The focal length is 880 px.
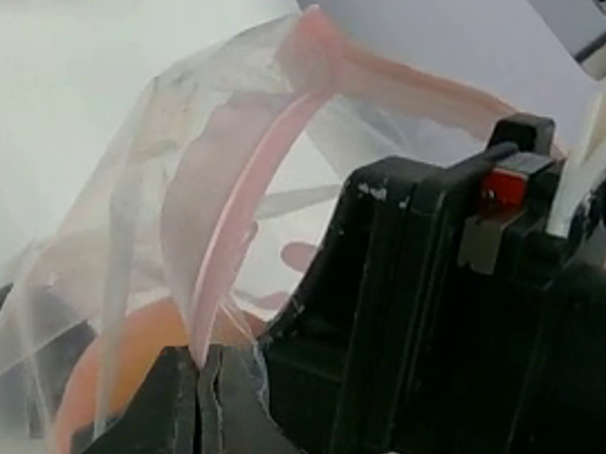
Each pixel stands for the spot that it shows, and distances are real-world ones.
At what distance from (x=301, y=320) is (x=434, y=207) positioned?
0.034 meters

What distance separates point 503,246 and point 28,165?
1.180 feet

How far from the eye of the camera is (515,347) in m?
0.162

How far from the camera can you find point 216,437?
10.3 centimetres

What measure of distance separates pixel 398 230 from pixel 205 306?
0.036 metres

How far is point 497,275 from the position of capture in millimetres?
161

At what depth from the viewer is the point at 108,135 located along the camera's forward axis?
523 millimetres

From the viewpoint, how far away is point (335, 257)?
0.517ft

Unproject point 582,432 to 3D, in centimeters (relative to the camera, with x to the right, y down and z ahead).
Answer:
(5.2, 3.9, 17.2)

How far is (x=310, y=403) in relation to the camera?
17.0 centimetres

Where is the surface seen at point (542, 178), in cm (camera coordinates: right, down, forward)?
(4.4, -0.9, 17.2)

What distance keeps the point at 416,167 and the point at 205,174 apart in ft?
0.143

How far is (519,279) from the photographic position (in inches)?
6.28

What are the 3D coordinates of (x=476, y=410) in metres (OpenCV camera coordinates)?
(0.032, 0.034, 0.166)

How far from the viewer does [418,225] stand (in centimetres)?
14.8

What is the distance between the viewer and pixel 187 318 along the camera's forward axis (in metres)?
0.150
